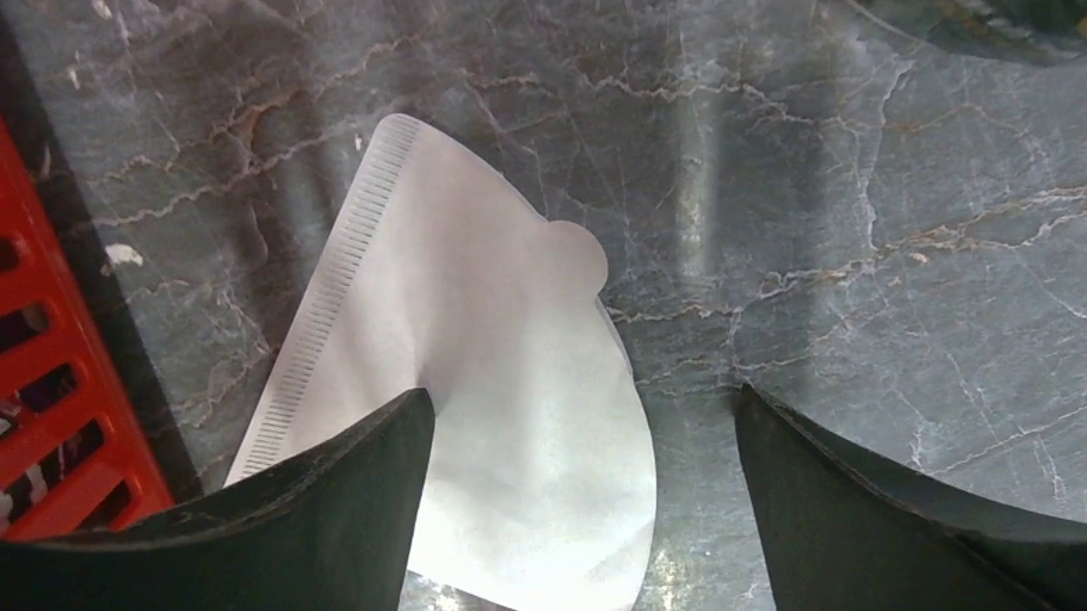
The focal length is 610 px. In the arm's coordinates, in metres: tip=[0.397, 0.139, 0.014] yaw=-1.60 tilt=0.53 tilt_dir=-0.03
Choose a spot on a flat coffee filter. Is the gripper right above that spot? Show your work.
Flat coffee filter: pixel (484, 346)
Where the gripper would land: (584, 401)
Error right in the picture: about -0.023 m
Error up in the picture: about 0.014 m
Picture right, in the arm's axes = (cos(yaw), sin(yaw)) = (cos(-1.60), sin(-1.60)) = (-0.029, -1.000)
Picture up, in the arm's axes = (-sin(yaw), cos(yaw)) = (1.000, -0.029)
Move = error right * picture right + error up * picture up = -0.023 * (-0.029, -1.000) + 0.014 * (1.000, -0.029) = (0.015, 0.023) m
Goal = tip + move = (0.397, 0.139) + (0.015, 0.023) = (0.412, 0.162) m
Distance to move = sqrt(0.015^2 + 0.023^2) = 0.027 m
Lined up (within 0.02 m)? 0.027 >= 0.02, so no
